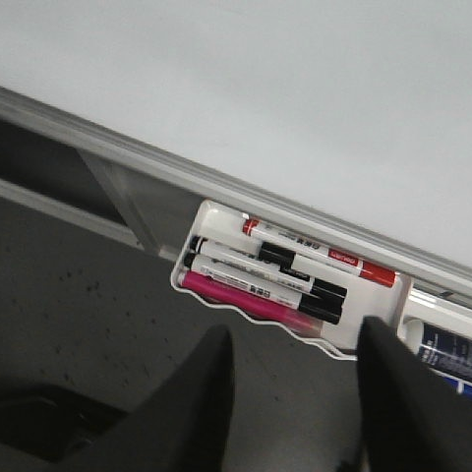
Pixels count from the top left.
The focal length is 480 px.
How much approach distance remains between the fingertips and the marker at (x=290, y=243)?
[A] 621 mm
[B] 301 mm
B
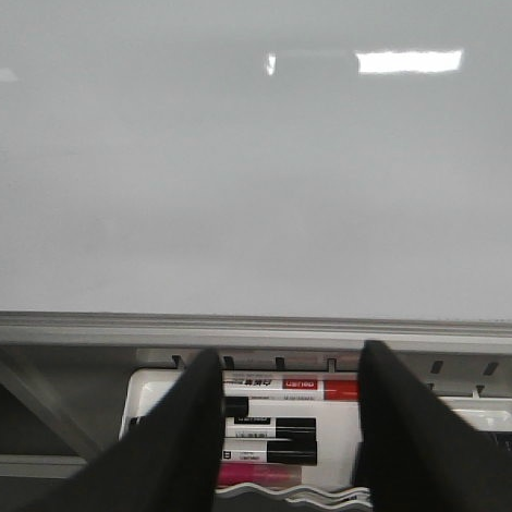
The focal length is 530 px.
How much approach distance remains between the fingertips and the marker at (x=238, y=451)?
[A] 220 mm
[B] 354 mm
A
